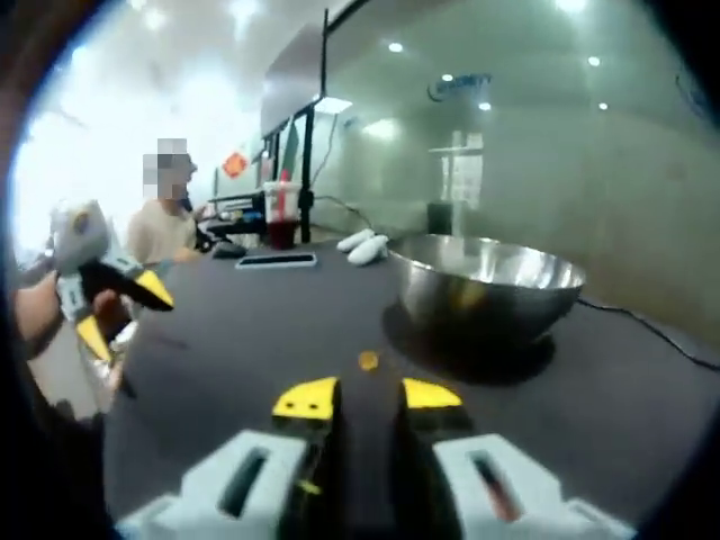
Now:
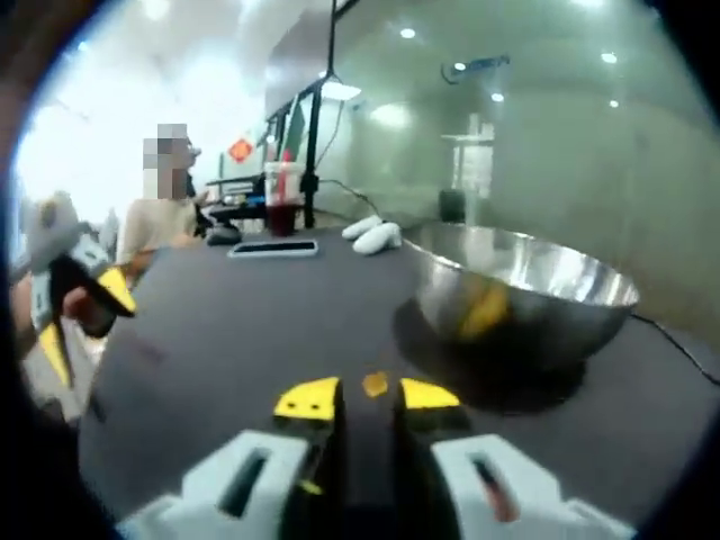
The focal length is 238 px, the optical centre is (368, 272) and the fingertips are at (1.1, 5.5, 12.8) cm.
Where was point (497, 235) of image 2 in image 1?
[467, 243]
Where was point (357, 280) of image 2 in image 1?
[351, 288]
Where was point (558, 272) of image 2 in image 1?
[522, 270]
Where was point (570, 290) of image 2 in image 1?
[532, 284]
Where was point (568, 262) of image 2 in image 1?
[530, 261]
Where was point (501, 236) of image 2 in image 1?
[470, 244]
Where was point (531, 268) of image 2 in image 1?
[498, 269]
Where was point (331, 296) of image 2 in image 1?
[330, 300]
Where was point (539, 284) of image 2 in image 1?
[506, 280]
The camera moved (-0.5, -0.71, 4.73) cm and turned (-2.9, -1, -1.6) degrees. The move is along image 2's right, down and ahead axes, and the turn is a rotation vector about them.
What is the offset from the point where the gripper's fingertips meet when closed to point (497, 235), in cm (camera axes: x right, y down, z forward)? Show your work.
In image 1: (467, 243)
Lens distortion: too large to triangulate
Estimated depth ≈ 23.5 cm
Right of the camera ≈ 14.4 cm
Down from the camera ≈ -4.1 cm
Offset = (right, down, depth) − fingertips = (14.4, -4.1, 23.5) − (1.1, 5.5, 12.8) = (13.3, -9.6, 10.7) cm
Would closing now pinch that exact spot? no
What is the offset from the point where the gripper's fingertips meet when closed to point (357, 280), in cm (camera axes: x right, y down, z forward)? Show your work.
In image 1: (351, 288)
Lens distortion: small
With the camera's turn undone = (351, 288) rotated by (2.9, 1, 1.6) degrees = (355, 275)
Disparity in y = 275 − 280 = -5 px, too small to triangulate
Estimated depth ≈ 31.7 cm
Right of the camera = (x − centre x) × depth / focal length = (357 − 368) × 31.7 / 238 = -1.5 cm
Down from the camera = (y − centre y) × depth / focal length = (280 − 272) × 31.7 / 238 = 1.1 cm
Offset = (right, down, depth) − fingertips = (-1.5, 1.1, 31.7) − (1.1, 5.5, 12.8) = (-2.6, -4.4, 18.9) cm
Would closing now pinch that exact spot? no
